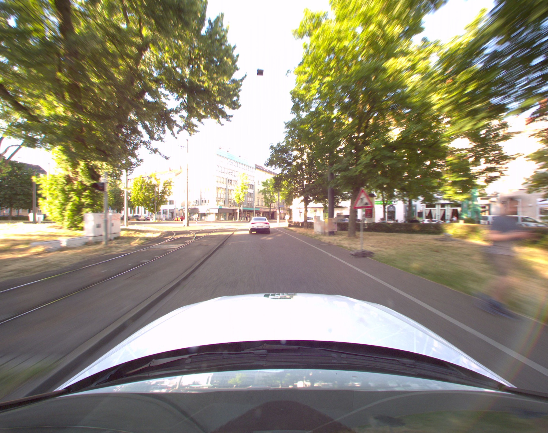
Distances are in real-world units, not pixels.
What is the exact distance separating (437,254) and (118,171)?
15.7 metres

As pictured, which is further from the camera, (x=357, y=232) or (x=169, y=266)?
(x=357, y=232)

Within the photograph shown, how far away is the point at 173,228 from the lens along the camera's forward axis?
23260mm

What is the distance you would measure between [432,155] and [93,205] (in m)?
19.7

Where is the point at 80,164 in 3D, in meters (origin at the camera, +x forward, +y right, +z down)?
(11.51, -11.08, -2.81)

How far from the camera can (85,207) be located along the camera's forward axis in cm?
1240

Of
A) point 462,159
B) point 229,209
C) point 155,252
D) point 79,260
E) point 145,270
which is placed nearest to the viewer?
point 145,270

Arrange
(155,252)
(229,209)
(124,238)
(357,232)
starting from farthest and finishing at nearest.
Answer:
1. (229,209)
2. (357,232)
3. (124,238)
4. (155,252)

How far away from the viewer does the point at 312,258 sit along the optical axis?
23.4 ft

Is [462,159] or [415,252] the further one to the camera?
[462,159]

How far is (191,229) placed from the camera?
68.3ft

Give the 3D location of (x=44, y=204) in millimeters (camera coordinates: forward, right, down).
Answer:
(11334, -12925, -596)

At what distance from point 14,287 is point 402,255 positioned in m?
10.1

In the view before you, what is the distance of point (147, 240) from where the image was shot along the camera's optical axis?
1167cm

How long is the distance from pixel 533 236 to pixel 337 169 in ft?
26.9

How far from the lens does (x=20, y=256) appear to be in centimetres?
633

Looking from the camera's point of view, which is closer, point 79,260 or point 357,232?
point 79,260

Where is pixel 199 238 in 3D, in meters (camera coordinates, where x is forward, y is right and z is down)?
(13.41, -5.11, 1.47)

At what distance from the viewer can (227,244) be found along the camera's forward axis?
36.1ft

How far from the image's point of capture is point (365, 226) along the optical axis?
16921 millimetres

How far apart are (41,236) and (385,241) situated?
1573 cm

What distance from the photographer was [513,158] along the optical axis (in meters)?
8.32

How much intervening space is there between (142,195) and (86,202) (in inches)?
1498
